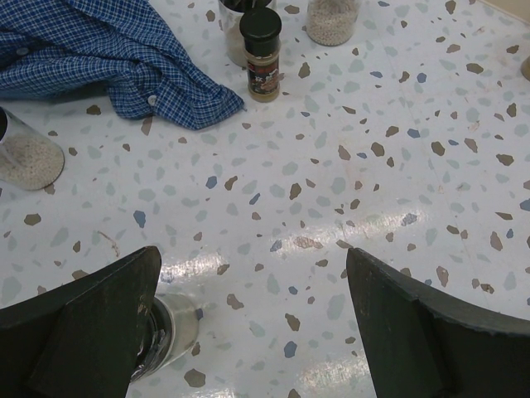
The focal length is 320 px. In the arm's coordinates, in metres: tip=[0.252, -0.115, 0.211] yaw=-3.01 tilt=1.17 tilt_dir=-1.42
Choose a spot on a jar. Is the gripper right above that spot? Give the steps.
Jar: at (332, 18)
Spot straight below the gripper: (267, 286)
Gap right in the picture ~ 0.078 m
Gap up in the picture ~ 0.306 m
Picture right, in the arm's axes = (cos(yaw), sin(yaw)) = (cos(-3.01), sin(-3.01)) = (-0.991, -0.131)
Picture up, in the arm's axes = (-sin(yaw), cos(yaw)) = (0.131, -0.991)
Move = gap right * picture right + gap up * picture up = 0.078 * (-0.991, -0.131) + 0.306 * (0.131, -0.991) = (-0.037, -0.313) m
Goal = tip + move = (0.252, -0.115) + (-0.037, -0.313) = (0.215, -0.428) m
Distance to move = sqrt((-0.037)**2 + (-0.313)**2) = 0.315 m
Lined up (within 0.02 m)? 0.315 >= 0.02, so no
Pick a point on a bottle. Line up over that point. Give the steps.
Bottle: at (260, 25)
Spot straight below the gripper: (267, 286)
Gap right in the picture ~ -0.005 m
Gap up in the picture ~ 0.232 m
Picture right, in the arm's axes = (cos(yaw), sin(yaw)) = (cos(-3.01), sin(-3.01)) = (-0.991, -0.131)
Picture up, in the arm's axes = (-sin(yaw), cos(yaw)) = (0.131, -0.991)
Move = gap right * picture right + gap up * picture up = -0.005 * (-0.991, -0.131) + 0.232 * (0.131, -0.991) = (0.035, -0.229) m
Goal = tip + move = (0.252, -0.115) + (0.035, -0.229) = (0.287, -0.344) m
Distance to move = sqrt(0.035**2 + (-0.229)**2) = 0.232 m
Lined up before moving (within 0.02 m)? 0.232 >= 0.02, so no
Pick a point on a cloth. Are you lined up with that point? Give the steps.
Cloth: at (61, 46)
Spot straight below the gripper: (267, 286)
Gap right in the picture ~ -0.237 m
Gap up in the picture ~ 0.263 m
Picture right, in the arm's axes = (cos(yaw), sin(yaw)) = (cos(-3.01), sin(-3.01)) = (-0.991, -0.131)
Picture up, in the arm's axes = (-sin(yaw), cos(yaw)) = (0.131, -0.991)
Move = gap right * picture right + gap up * picture up = -0.237 * (-0.991, -0.131) + 0.263 * (0.131, -0.991) = (0.269, -0.230) m
Goal = tip + move = (0.252, -0.115) + (0.269, -0.230) = (0.521, -0.345) m
Distance to move = sqrt(0.269**2 + (-0.230)**2) = 0.354 m
Lined up (within 0.02 m)? 0.354 >= 0.02, so no
